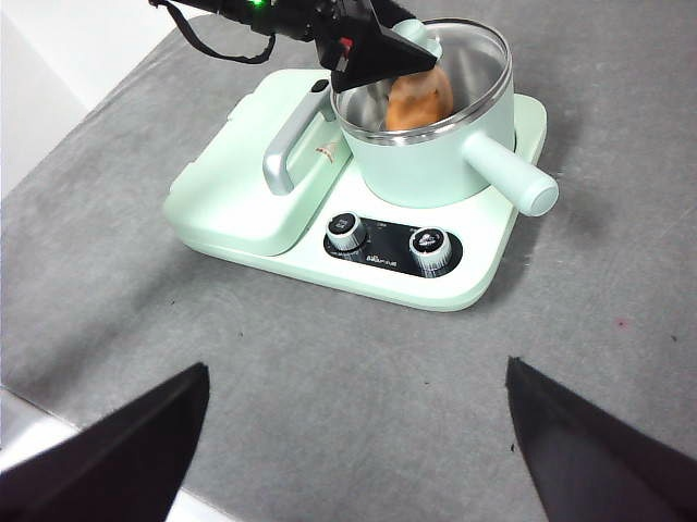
The potato @ (x=416, y=100) lies at roughly 42 centimetres from the camera.
The nearer to the camera, of the spot at (x=19, y=113) and the steamer @ (x=420, y=158), is the steamer @ (x=420, y=158).
Of the two, the spot at (x=305, y=452) and the spot at (x=263, y=67), the farther is the spot at (x=263, y=67).
From the look of it, the spot at (x=585, y=276) is 43 centimetres from the camera.
In this image, the depth of the spot at (x=467, y=117) is roughly 38 centimetres.
The distance from the camera to the spot at (x=639, y=198) is 46 centimetres.
The z-distance from the camera to the spot at (x=78, y=321) is 59 centimetres.
